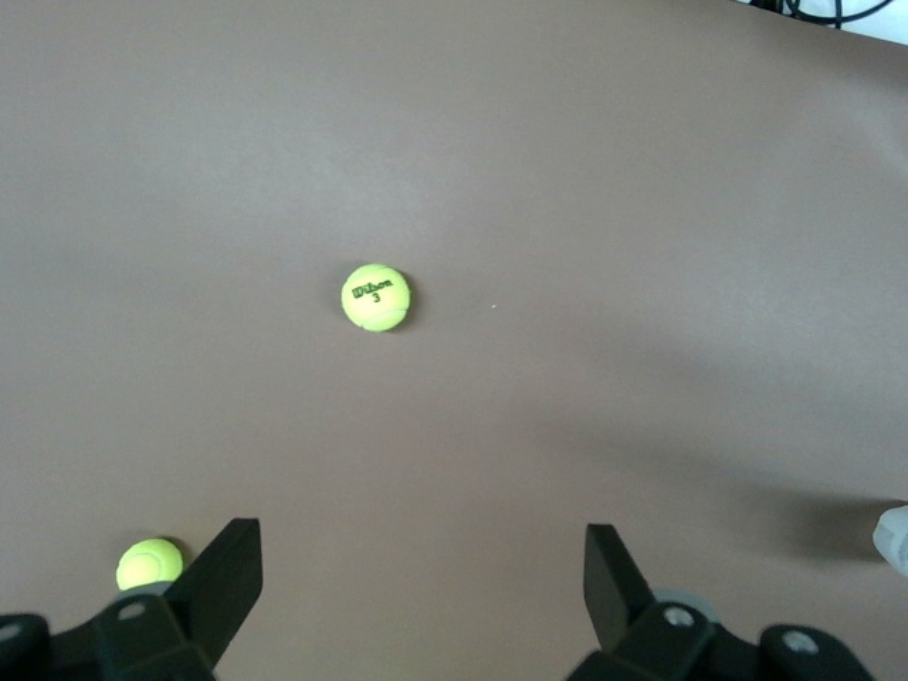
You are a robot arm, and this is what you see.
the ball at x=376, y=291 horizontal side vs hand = left
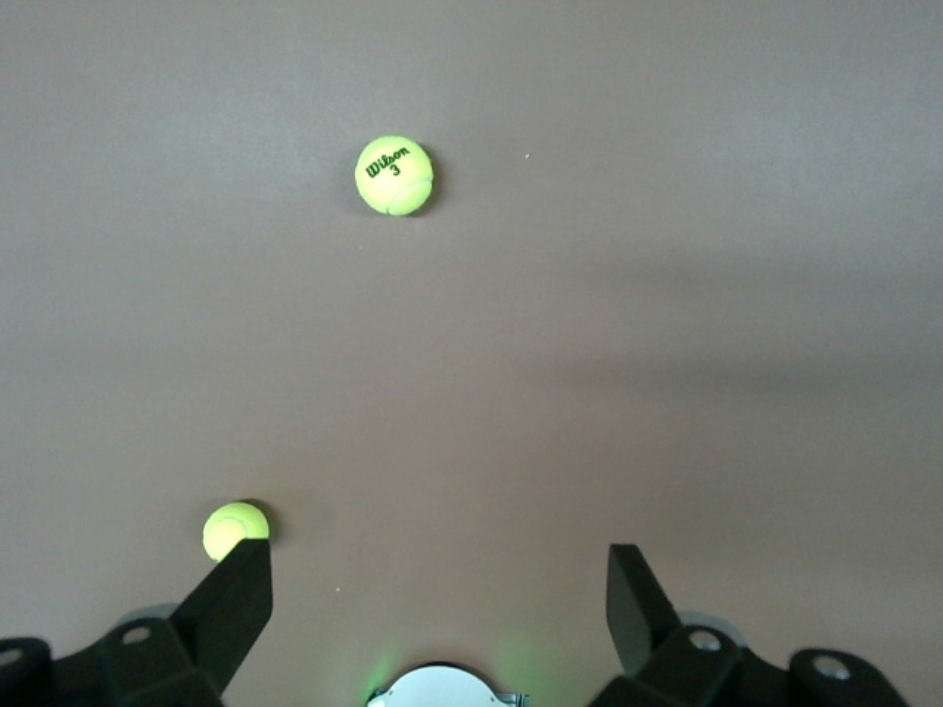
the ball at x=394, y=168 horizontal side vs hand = left
